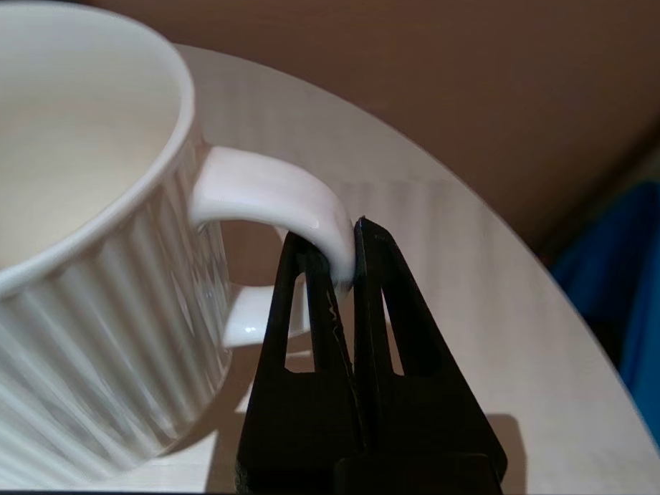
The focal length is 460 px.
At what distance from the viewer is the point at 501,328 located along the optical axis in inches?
7.99

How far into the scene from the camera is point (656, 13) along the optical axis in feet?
1.142

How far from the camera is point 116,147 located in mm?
120

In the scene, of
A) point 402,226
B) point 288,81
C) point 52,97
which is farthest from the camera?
point 288,81

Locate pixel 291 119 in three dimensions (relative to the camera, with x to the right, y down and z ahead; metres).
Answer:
(-0.023, -0.073, 0.263)

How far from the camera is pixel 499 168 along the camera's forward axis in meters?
0.496

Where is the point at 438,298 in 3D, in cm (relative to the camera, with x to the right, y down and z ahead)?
(4.7, 2.3, 20.9)

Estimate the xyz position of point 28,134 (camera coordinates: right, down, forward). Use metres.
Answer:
(-0.078, -0.029, 0.115)

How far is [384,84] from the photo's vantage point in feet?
1.270

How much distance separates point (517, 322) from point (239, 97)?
19.2 centimetres

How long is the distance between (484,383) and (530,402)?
19 mm

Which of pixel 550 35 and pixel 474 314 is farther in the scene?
pixel 550 35

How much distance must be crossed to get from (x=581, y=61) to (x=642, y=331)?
0.750 ft

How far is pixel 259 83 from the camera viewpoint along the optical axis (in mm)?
277

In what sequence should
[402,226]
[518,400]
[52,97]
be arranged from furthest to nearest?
[402,226]
[518,400]
[52,97]

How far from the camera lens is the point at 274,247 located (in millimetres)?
219

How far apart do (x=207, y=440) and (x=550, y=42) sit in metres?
0.368

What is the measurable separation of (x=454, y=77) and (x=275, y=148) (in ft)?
0.682

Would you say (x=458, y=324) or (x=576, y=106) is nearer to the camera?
(x=458, y=324)

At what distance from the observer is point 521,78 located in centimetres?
39.2

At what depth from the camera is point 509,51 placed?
1.207 ft

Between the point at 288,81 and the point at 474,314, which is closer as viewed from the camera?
the point at 474,314

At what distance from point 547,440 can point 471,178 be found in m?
0.366
